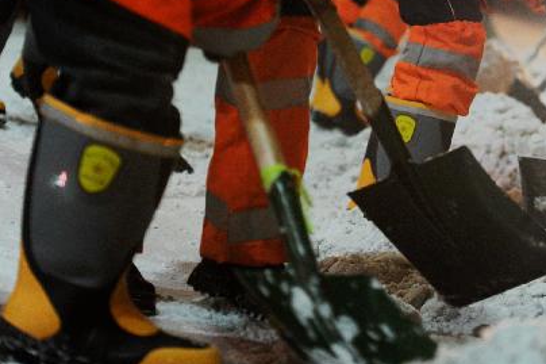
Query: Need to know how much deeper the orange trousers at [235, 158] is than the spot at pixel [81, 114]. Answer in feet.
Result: 1.5
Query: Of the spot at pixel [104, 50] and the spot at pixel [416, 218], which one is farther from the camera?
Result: spot at pixel [416, 218]
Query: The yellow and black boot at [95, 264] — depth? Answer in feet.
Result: 8.5
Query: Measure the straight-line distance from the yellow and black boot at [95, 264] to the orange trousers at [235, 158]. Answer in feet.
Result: 1.7
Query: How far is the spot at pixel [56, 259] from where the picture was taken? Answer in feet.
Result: 8.5
